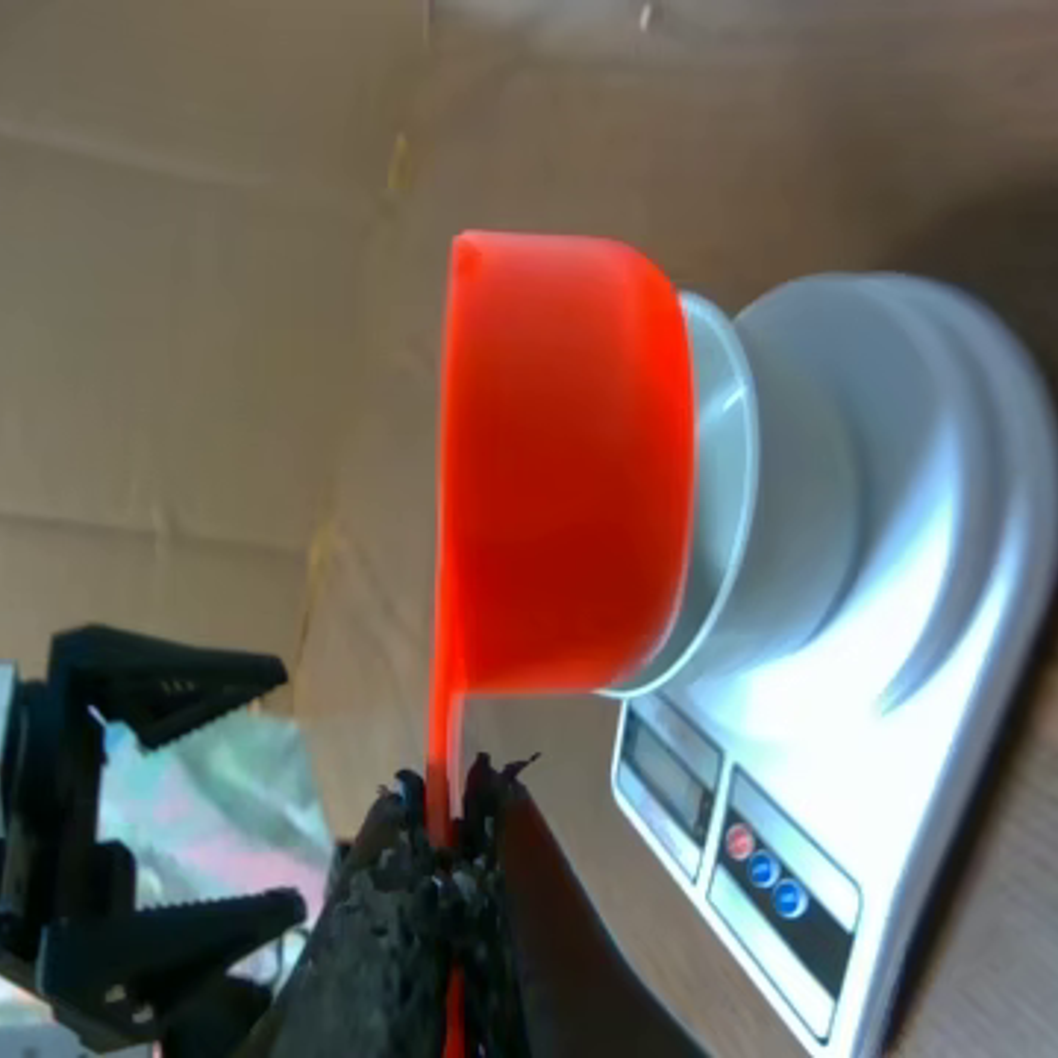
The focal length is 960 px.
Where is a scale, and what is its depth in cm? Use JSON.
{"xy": [797, 762], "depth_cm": 29.1}
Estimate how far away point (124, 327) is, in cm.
99.2
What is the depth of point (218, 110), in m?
0.96
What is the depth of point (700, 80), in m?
0.44
